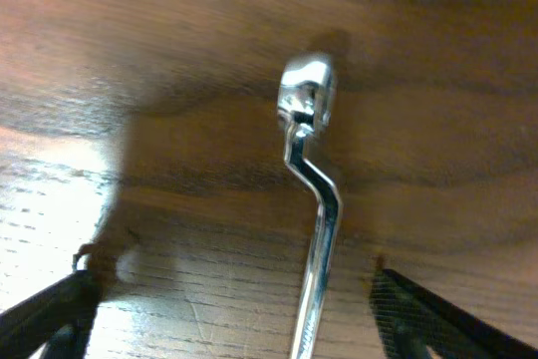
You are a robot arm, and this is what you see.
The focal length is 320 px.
<question>How much do the fingers need to go left or right to get in line with the wrench? No need to be exact.</question>
<answer>The lateral shift required before the jaws line up with the wrench is 2 centimetres right.</answer>
<question>What distance separates the wrench from the camera? No need to be exact.</question>
<answer>Relative to the camera, the wrench sits at a depth of 8 centimetres.</answer>
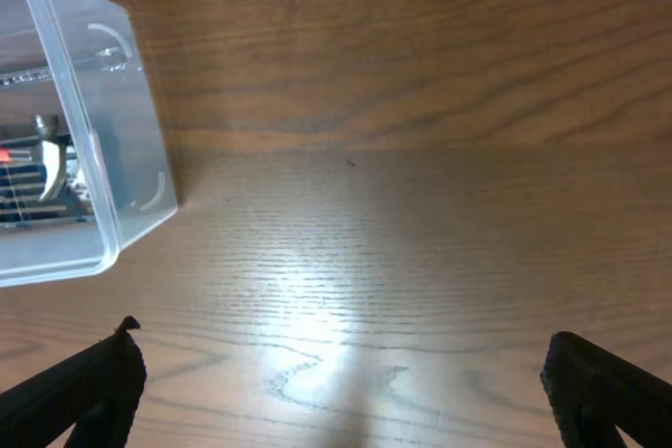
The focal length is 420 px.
<question>How much do the fingers need to go left or right to get in line with the container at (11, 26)? No need to be exact.</question>
<answer>The lateral shift required before the jaws line up with the container is 26 centimetres left.</answer>
<question>What distance separates the container from the camera? No need to be exact.</question>
<answer>Relative to the camera, the container sits at a depth of 33 centimetres.</answer>
